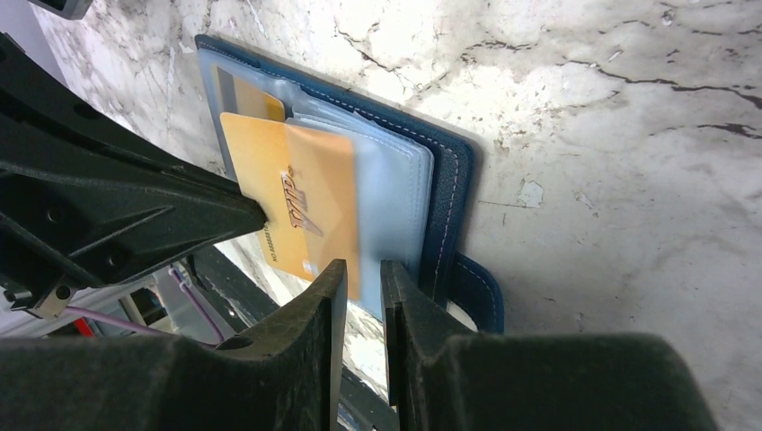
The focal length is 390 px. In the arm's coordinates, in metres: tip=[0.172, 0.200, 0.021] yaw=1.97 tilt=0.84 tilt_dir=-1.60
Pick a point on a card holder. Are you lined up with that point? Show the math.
Card holder: pixel (448, 268)
Going straight down, the gripper lands at: (373, 261)
Offset right in the image ≈ 0.031 m
Offset up in the image ≈ 0.011 m
Image right, in the arm's axes = (cos(yaw), sin(yaw)) = (cos(1.97), sin(1.97)) = (-0.389, 0.921)
Image up, in the arm's axes = (-sin(yaw), cos(yaw)) = (-0.921, -0.389)
Move = offset right × image right + offset up × image up = 0.031 × (-0.389, 0.921) + 0.011 × (-0.921, -0.389) = (-0.022, 0.024) m
Goal = tip + move = (0.172, 0.200) + (-0.022, 0.024) = (0.150, 0.224) m
Length of the move = √((-0.022)² + 0.024²) = 0.033 m
Lined up (within 0.02 m)? 0.033 ≥ 0.02, so no
